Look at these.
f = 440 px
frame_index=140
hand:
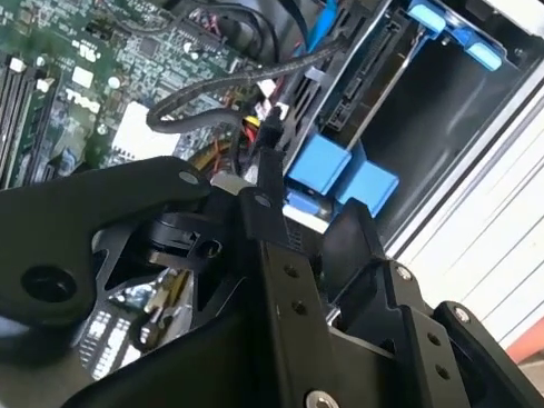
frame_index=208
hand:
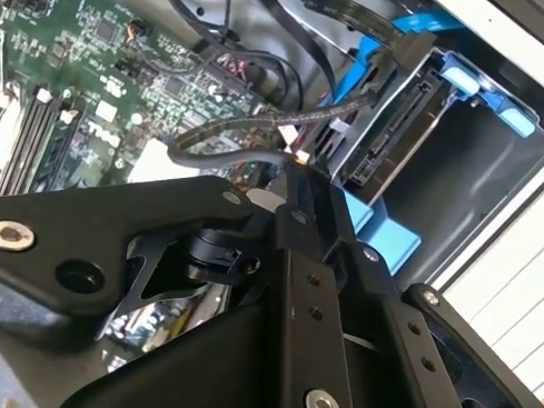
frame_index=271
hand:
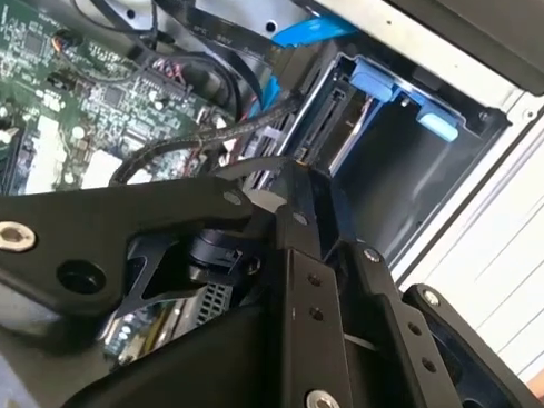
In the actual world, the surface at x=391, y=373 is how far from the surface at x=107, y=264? Around 5.6 cm.
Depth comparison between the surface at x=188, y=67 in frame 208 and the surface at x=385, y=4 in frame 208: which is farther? I think the surface at x=188, y=67 in frame 208.
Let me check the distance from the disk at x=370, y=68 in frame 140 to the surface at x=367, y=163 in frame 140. roughly 4.6 cm
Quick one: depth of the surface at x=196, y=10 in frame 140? Roughly 31.0 cm from the viewpoint.
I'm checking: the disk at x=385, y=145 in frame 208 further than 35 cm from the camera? No.
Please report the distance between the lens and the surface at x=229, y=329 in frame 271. That's 8.1 cm.
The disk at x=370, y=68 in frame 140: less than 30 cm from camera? Yes.
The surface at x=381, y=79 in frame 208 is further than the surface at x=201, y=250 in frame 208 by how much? By about 10.4 cm.
